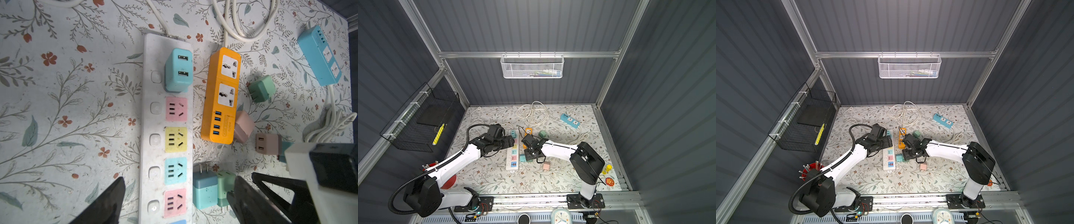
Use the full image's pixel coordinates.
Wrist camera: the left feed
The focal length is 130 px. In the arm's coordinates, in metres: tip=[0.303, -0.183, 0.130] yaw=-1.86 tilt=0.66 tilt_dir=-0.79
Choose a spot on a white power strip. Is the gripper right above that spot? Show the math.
White power strip: at (155, 124)
Spot straight below the gripper: (157, 156)
Offset right in the picture ≈ -0.004 m
Offset up in the picture ≈ 0.043 m
Picture right, in the arm's axes = (cos(yaw), sin(yaw)) = (cos(-1.86), sin(-1.86)) = (-0.285, -0.958)
Picture up, in the arm's axes = (-sin(yaw), cos(yaw)) = (0.958, -0.285)
Move = offset right * picture right + offset up * picture up = -0.004 * (-0.285, -0.958) + 0.043 * (0.958, -0.285) = (0.042, -0.008) m
New position = tip + move = (0.303, -0.183) + (0.042, -0.008) = (0.345, -0.191) m
Distance to move = sqrt(0.042^2 + (-0.008)^2) = 0.043 m
Lined up (within 0.02 m)? 0.043 >= 0.02, so no
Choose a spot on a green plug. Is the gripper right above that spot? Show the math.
Green plug: at (261, 88)
Spot straight below the gripper: (157, 156)
Offset right in the picture ≈ 0.213 m
Offset up in the picture ≈ 0.111 m
Picture right, in the arm's axes = (cos(yaw), sin(yaw)) = (cos(-1.86), sin(-1.86)) = (-0.285, -0.958)
Picture up, in the arm's axes = (-sin(yaw), cos(yaw)) = (0.958, -0.285)
Move = offset right * picture right + offset up * picture up = 0.213 * (-0.285, -0.958) + 0.111 * (0.958, -0.285) = (0.046, -0.236) m
New position = tip + move = (0.303, -0.183) + (0.046, -0.236) = (0.349, -0.419) m
Distance to move = sqrt(0.046^2 + (-0.236)^2) = 0.240 m
Lined up (within 0.02 m)? 0.240 >= 0.02, so no
